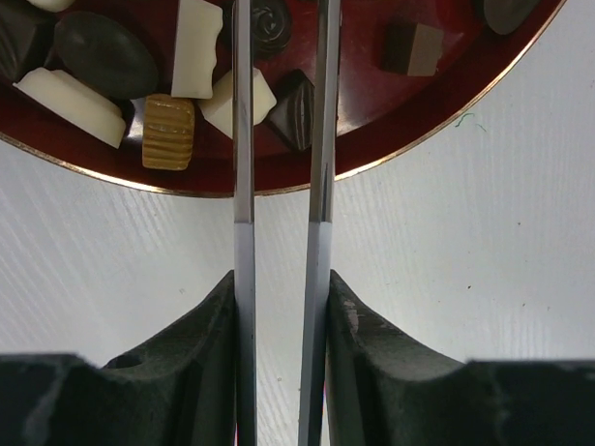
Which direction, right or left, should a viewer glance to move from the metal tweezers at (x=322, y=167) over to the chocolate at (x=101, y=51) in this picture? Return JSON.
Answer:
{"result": "left"}
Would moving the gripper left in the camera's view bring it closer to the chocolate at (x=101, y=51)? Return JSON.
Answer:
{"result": "yes"}
